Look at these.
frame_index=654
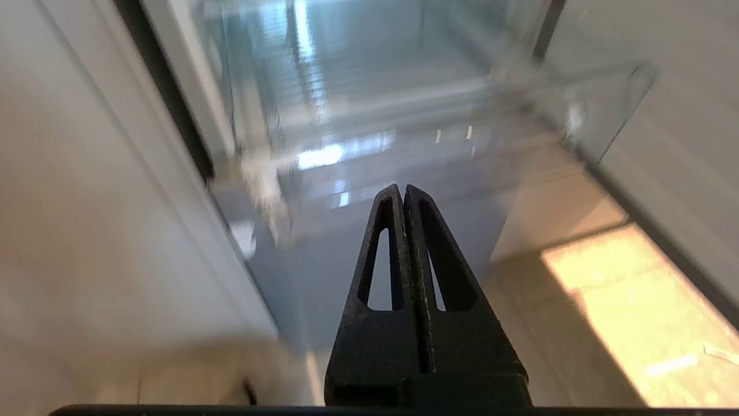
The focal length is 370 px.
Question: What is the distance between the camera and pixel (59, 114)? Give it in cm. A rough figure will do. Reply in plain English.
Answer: That's 51 cm.

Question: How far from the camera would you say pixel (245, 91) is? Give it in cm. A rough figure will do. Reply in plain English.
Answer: Maybe 55 cm.

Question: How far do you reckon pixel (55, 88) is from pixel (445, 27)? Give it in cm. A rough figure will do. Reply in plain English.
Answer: ~58 cm

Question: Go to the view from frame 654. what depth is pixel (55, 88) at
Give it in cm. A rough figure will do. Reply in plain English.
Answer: 48 cm from the camera.

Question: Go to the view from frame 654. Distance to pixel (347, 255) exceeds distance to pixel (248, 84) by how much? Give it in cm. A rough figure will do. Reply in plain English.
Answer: Pixel (347, 255) is farther by 30 cm.

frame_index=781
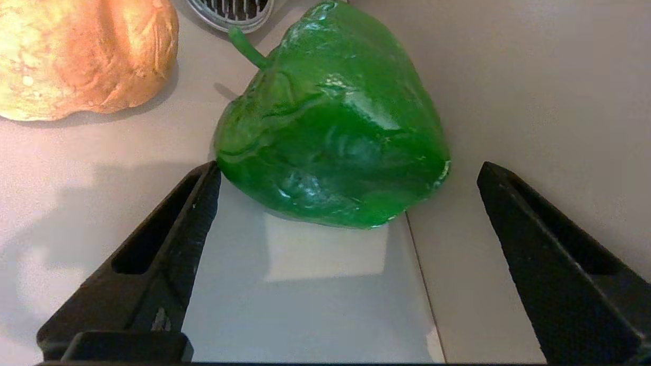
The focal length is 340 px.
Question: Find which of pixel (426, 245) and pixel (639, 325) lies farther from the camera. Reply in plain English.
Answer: Pixel (426, 245), by depth.

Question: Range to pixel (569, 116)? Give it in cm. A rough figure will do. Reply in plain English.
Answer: The depth is 11 cm.

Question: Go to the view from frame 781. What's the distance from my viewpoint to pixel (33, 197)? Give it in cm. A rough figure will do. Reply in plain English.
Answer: About 12 cm.

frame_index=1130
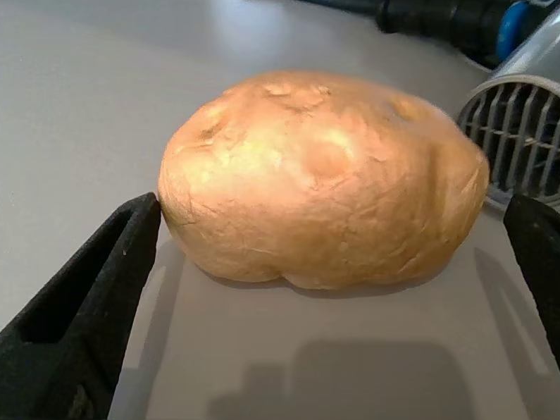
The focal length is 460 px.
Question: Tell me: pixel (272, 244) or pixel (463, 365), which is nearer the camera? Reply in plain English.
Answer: Pixel (272, 244) is in front.

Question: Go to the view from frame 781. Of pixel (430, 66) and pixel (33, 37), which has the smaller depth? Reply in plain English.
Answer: It's pixel (33, 37).

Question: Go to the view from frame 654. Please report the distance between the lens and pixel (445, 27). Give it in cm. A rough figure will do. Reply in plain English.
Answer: Around 64 cm.

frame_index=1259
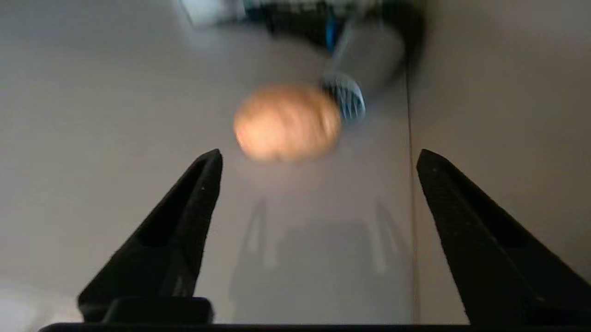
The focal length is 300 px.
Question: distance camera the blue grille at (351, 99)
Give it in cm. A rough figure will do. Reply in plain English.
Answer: Maybe 30 cm.

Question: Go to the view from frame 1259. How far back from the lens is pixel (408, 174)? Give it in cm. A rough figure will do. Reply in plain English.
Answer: Looks like 30 cm.

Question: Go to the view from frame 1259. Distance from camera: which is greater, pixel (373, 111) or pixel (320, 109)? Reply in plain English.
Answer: Pixel (373, 111) is farther.

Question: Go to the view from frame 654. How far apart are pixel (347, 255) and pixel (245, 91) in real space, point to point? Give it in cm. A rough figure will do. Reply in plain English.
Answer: The distance is about 43 cm.

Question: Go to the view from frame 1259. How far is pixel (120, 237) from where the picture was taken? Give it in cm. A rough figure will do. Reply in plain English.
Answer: 25 cm.

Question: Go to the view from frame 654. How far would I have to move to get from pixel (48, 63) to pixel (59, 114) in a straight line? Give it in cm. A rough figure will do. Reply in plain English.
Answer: ~7 cm

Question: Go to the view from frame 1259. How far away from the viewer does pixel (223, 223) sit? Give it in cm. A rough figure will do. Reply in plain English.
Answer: 27 cm from the camera.

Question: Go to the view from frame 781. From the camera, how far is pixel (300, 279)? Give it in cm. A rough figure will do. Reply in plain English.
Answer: Pixel (300, 279) sits about 15 cm away.

